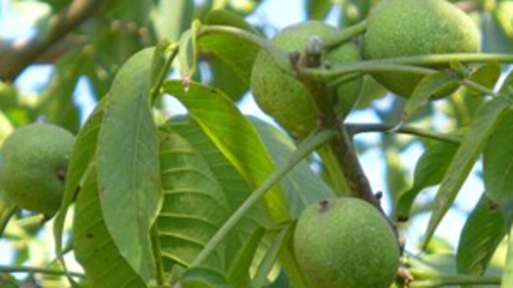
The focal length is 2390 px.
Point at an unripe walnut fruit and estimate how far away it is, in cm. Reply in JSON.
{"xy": [416, 33], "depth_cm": 102.5}
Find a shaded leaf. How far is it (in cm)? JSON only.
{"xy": [131, 162], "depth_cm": 100.8}
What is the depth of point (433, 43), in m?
1.027
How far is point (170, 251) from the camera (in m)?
1.133
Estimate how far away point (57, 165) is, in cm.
115.1
